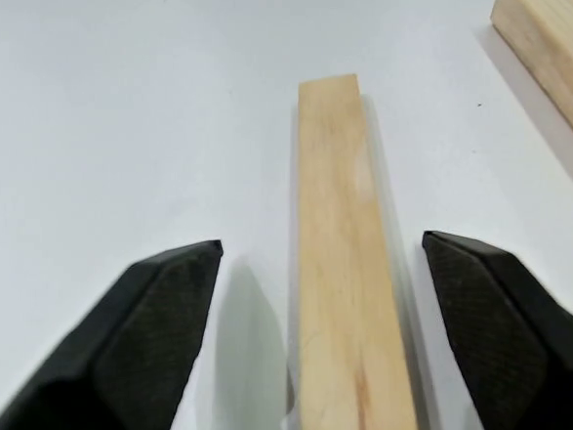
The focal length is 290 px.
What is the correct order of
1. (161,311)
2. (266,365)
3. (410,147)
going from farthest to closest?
(410,147) > (266,365) > (161,311)

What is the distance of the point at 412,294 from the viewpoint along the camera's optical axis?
0.319ft

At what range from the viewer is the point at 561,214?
0.322 feet

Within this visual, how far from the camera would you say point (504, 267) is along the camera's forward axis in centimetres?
6.2

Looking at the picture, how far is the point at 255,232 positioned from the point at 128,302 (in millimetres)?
62

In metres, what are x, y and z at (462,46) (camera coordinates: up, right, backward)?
(0.088, 0.092, -0.155)

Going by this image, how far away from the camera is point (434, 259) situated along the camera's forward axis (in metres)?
0.085

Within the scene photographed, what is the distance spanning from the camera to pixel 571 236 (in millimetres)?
94

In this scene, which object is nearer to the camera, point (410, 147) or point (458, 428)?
point (458, 428)

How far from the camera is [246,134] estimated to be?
0.148 meters

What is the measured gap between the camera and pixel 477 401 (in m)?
0.062

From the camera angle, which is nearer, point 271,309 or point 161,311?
point 161,311

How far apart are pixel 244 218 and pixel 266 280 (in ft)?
0.096

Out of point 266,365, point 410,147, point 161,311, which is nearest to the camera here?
point 161,311

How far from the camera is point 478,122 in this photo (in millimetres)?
127

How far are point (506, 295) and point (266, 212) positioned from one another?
0.085 m

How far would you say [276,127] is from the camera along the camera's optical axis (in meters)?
0.147

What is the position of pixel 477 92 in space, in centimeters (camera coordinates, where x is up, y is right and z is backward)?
(5.7, 8.9, -13.6)

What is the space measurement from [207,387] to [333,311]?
4.7 centimetres

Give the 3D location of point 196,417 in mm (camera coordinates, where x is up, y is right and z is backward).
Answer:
(-61, -27, -86)

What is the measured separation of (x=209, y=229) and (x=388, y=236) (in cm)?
7.2

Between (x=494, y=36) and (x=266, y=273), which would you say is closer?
(x=266, y=273)

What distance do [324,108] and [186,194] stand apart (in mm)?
70
